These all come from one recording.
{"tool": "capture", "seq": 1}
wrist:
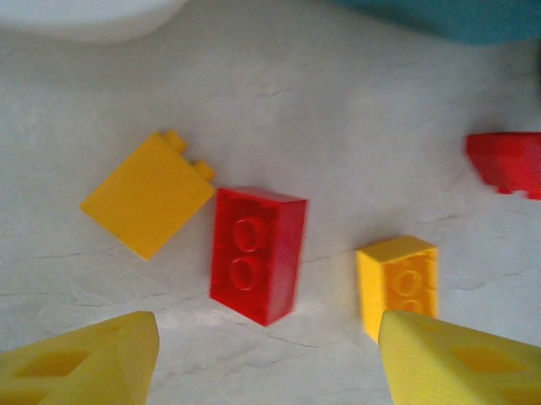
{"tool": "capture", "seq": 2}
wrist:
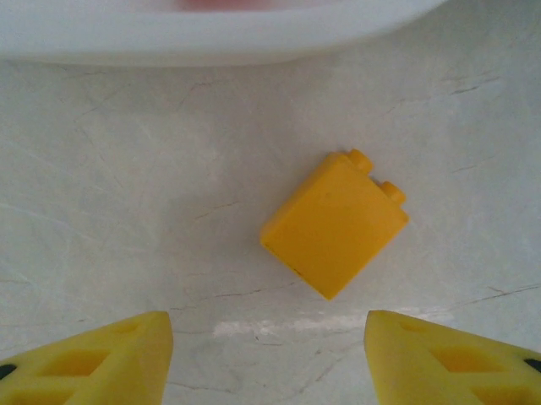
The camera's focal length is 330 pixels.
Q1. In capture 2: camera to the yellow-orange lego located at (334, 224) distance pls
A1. 4.1 in.

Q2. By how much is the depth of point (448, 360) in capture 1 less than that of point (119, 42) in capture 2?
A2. 1.7 in.

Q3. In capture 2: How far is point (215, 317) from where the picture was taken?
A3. 4.9 in.

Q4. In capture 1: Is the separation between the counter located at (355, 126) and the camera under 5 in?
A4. No.

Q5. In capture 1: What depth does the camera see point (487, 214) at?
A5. 7.6 in.

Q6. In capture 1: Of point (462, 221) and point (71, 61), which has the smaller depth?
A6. Point (71, 61).

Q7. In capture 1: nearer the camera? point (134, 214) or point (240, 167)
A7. Point (134, 214).

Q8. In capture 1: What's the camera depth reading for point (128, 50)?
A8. 4.8 in.

